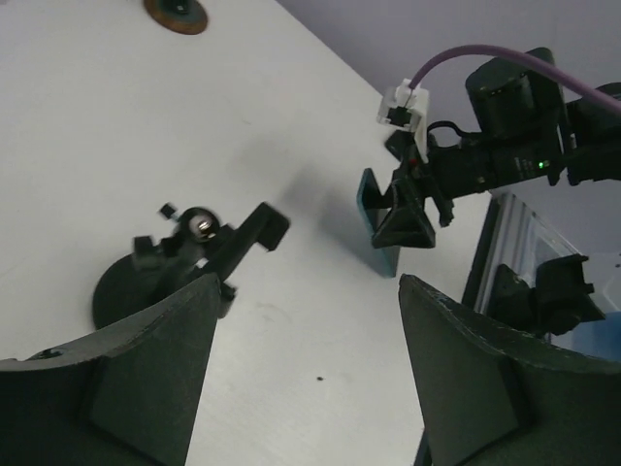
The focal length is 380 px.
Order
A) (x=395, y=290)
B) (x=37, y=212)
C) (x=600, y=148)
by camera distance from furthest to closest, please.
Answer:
1. (x=395, y=290)
2. (x=37, y=212)
3. (x=600, y=148)

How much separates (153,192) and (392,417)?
37.6cm

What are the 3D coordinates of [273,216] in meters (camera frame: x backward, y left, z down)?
(-0.247, 0.026, -0.015)

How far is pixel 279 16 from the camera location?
68.2 cm

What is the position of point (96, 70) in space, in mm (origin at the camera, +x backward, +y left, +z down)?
(-456, 262, -204)

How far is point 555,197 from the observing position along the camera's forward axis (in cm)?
76.5

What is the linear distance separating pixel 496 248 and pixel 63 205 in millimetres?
657

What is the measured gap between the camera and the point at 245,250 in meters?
0.231

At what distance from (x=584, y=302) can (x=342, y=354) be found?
1.032 feet

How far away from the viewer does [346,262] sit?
0.510 metres

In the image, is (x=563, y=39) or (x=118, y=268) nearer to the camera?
(x=118, y=268)

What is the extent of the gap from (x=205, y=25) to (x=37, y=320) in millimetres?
473

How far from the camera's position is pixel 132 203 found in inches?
16.01

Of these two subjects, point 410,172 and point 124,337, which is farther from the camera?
point 410,172

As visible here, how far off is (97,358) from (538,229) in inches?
34.31

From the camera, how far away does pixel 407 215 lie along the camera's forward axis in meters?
0.412

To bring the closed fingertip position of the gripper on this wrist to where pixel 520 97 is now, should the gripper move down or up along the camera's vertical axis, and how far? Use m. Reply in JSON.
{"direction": "up", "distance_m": 0.138}

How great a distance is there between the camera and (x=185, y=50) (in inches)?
21.19

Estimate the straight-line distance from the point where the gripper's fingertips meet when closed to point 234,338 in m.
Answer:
0.273

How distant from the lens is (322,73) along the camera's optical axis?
2.188 ft

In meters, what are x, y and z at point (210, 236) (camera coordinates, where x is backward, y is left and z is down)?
(-0.234, 0.063, -0.002)

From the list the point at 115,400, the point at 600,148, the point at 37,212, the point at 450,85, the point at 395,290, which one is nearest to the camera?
the point at 115,400

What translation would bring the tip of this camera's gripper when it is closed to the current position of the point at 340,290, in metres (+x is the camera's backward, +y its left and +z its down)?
(-0.335, -0.037, 0.048)

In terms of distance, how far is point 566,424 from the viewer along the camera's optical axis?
5.6 cm

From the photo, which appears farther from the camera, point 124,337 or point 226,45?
point 226,45

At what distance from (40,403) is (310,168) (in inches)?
20.30

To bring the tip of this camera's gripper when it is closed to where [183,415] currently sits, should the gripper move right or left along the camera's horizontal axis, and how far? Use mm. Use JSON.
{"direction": "left", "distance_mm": 37}
